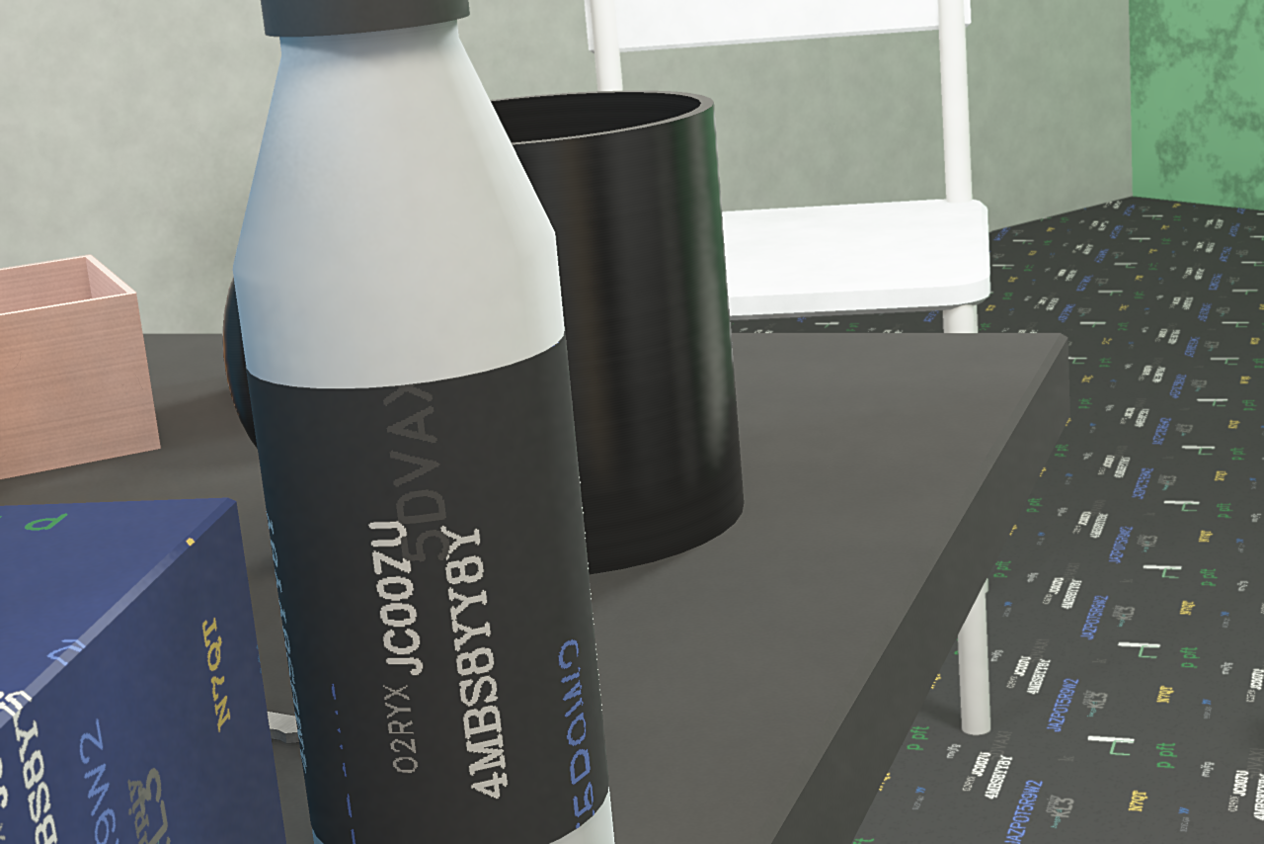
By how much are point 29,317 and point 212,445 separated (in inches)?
2.54

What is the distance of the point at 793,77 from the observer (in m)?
4.015

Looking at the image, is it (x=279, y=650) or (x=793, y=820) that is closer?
(x=793, y=820)

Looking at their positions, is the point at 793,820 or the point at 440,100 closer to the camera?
the point at 440,100

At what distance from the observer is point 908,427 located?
565mm

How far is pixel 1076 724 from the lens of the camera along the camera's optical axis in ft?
6.614

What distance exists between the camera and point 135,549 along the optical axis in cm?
25.1

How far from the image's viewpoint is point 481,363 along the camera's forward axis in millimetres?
292

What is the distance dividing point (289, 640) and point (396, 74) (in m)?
0.089

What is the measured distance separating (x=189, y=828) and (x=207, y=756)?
1.0cm

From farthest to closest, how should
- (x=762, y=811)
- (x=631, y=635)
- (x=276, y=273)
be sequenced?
(x=631, y=635), (x=762, y=811), (x=276, y=273)

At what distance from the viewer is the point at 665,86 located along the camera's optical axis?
12.592 feet

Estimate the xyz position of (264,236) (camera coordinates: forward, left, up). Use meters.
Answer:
(0.293, 0.053, 0.027)

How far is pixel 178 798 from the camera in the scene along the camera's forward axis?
0.807ft

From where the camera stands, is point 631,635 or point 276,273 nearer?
point 276,273

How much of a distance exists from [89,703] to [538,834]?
4.16 inches

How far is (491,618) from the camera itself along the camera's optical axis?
30.1 centimetres

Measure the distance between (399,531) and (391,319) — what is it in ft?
0.102

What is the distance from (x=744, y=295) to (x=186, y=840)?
1689 millimetres

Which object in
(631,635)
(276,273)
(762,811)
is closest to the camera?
(276,273)

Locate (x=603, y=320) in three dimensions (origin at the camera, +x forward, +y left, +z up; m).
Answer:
(0.459, 0.006, 0.023)

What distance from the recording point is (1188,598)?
2307mm

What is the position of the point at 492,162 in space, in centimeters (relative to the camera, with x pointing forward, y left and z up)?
(29.5, 2.0, 3.7)
